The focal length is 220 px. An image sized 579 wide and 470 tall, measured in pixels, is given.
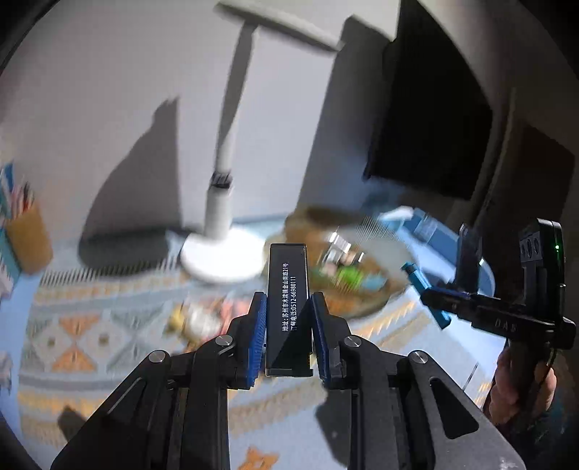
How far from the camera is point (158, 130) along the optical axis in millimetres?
301

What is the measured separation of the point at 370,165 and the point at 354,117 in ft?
0.459

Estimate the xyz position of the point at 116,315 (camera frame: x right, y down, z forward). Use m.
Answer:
(-0.238, 0.103, 0.231)

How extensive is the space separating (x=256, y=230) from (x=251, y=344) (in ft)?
1.347

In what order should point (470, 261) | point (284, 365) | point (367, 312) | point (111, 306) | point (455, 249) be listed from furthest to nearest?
1. point (455, 249)
2. point (470, 261)
3. point (367, 312)
4. point (111, 306)
5. point (284, 365)

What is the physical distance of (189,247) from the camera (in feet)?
1.201

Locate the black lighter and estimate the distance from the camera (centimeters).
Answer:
(287,307), 11.6 centimeters

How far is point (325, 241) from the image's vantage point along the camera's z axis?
45.1 cm

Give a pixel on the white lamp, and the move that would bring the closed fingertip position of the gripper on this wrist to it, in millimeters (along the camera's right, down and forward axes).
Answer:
(220, 260), offset (-109, -3, 228)

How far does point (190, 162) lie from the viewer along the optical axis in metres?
0.364

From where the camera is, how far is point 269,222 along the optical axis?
0.513m

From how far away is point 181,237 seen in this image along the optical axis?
409 mm

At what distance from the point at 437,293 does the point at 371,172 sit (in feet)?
1.125

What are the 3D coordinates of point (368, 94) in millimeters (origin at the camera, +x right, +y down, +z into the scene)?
(203, -363, 435)

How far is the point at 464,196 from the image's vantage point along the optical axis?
0.820 metres

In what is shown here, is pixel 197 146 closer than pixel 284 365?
No

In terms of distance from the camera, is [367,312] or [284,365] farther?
[367,312]

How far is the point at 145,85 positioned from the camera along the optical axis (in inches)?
9.52

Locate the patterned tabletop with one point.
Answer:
[90, 336]

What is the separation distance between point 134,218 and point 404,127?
60.8cm
